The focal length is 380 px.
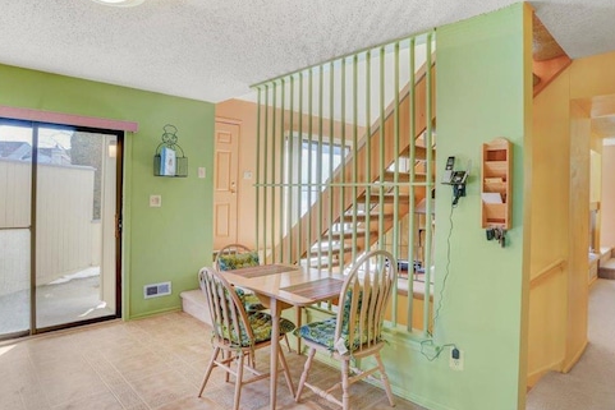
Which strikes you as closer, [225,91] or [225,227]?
[225,91]

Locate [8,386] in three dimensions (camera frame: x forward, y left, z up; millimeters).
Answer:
(2780, 2078, -1263)

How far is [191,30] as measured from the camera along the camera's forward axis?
258cm

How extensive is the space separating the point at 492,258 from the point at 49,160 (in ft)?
13.1

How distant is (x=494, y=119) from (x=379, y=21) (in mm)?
952

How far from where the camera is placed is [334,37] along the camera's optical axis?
8.70 feet

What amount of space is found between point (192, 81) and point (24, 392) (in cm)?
284

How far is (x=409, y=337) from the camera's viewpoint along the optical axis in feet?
8.31

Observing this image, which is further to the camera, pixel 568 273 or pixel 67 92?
pixel 67 92

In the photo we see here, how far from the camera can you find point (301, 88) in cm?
347

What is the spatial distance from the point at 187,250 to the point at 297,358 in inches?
80.7

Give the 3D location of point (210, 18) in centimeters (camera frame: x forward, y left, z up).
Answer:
(240, 61, 119)

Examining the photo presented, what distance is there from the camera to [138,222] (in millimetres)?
4200

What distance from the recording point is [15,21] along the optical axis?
252 centimetres

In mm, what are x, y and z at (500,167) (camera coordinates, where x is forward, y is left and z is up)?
(2074, -1095, 210)

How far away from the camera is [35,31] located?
267 centimetres

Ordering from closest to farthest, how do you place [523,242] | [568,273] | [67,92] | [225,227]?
[523,242], [568,273], [67,92], [225,227]

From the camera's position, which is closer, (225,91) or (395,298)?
(395,298)

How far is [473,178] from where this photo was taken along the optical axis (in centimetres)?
223

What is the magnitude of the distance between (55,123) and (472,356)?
400cm

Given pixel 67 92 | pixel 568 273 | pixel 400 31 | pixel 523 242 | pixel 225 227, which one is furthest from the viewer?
pixel 225 227

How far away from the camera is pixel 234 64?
327 cm

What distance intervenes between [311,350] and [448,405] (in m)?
0.91
